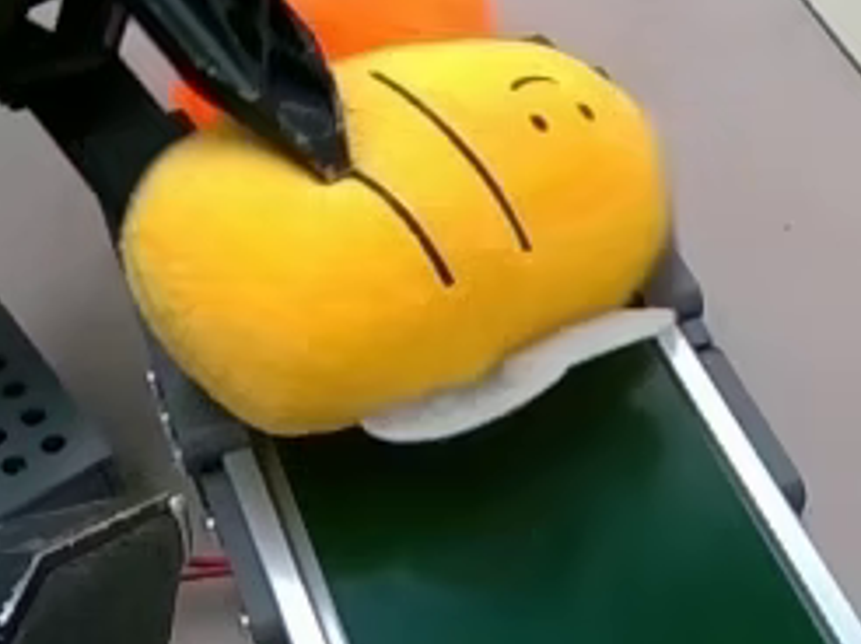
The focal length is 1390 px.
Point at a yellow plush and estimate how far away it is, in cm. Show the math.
Pixel: (498, 211)
Edges: (163, 344), (635, 108)
Apparent size = sqrt((635 - 163)^2 + (344 - 108)^2) = 528 px
Actual size: about 9.9 cm
Distance from the camera = focal length * actual size / apparent size = 1390 * 9.9 / 528 = 26.1 cm
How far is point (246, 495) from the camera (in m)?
0.252
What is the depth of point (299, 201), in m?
0.230
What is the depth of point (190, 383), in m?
0.263
